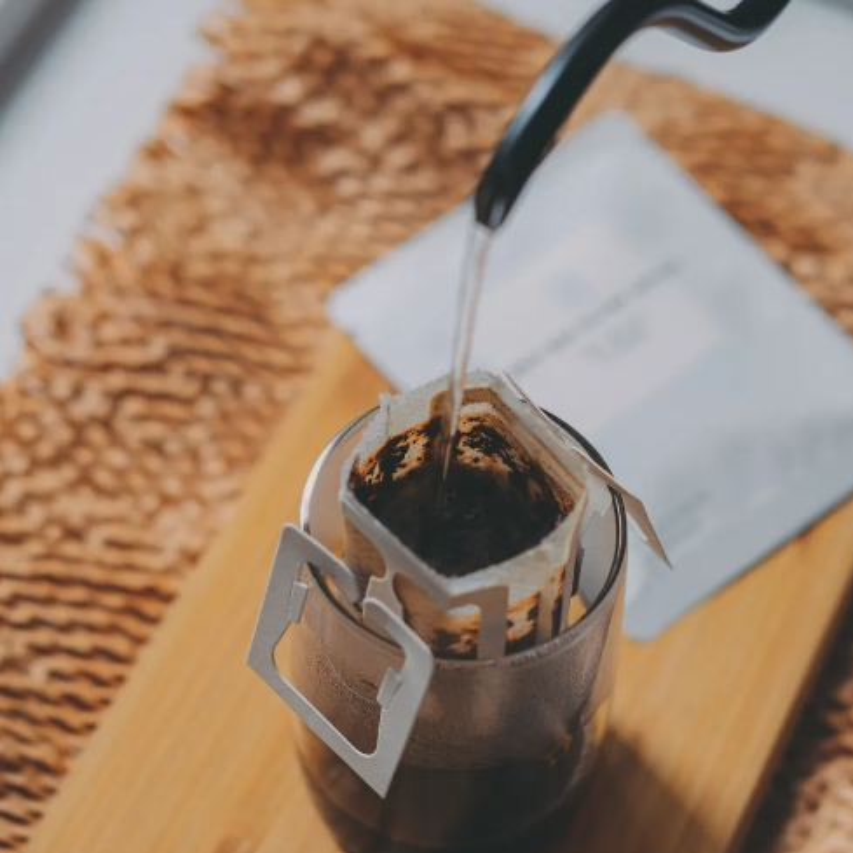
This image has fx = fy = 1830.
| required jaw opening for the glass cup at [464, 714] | 8.6 centimetres. |
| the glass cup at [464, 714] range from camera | 42.4 centimetres. |
